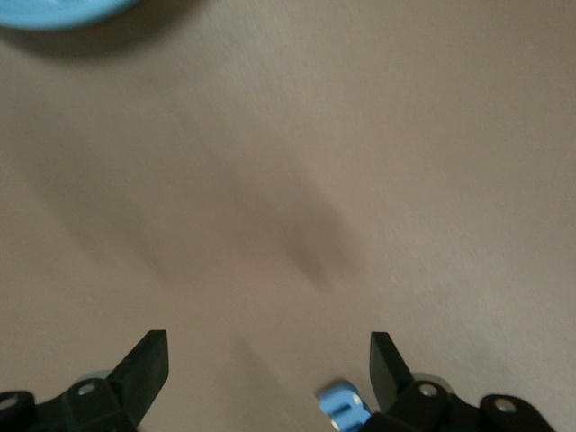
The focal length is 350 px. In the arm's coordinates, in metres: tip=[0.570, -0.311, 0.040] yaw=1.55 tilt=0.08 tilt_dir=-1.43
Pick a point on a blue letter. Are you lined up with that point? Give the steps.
Blue letter: pixel (342, 407)
Where the gripper would land: (280, 315)
Gap right in the image: about 0.037 m
Gap up in the image: about -0.058 m
Image right, in the arm's axes = (cos(yaw), sin(yaw)) = (cos(1.55), sin(1.55)) = (0.021, 1.000)
Image up, in the arm's axes = (-sin(yaw), cos(yaw)) = (-1.000, 0.021)
Move = gap right * image right + gap up * image up = 0.037 * (0.021, 1.000) + (-0.058) * (-1.000, 0.021) = (0.059, 0.036) m
Goal = tip + move = (0.570, -0.311) + (0.059, 0.036) = (0.629, -0.275) m
Distance to move = sqrt(0.059^2 + 0.036^2) = 0.069 m
Lined up (within 0.02 m)? 0.069 >= 0.02, so no
